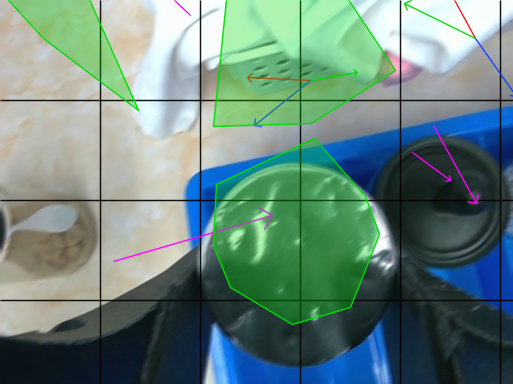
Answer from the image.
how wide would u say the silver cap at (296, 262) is About 5.5 cm.
